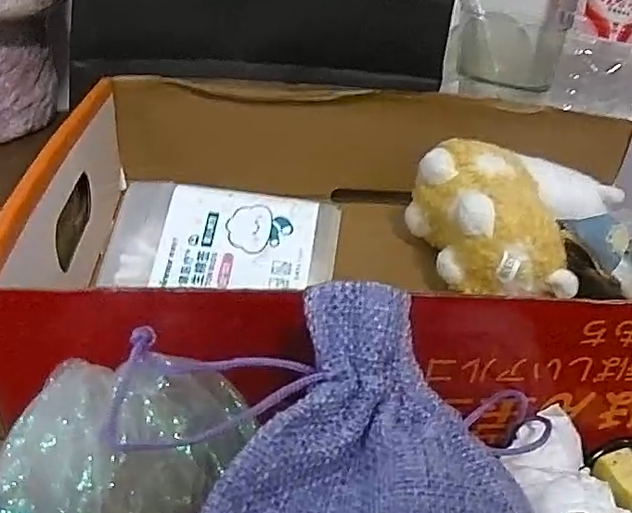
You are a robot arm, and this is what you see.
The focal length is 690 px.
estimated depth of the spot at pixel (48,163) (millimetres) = 254
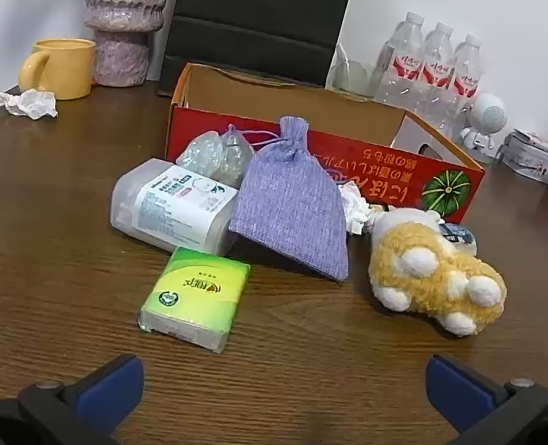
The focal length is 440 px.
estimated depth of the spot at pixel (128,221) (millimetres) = 296
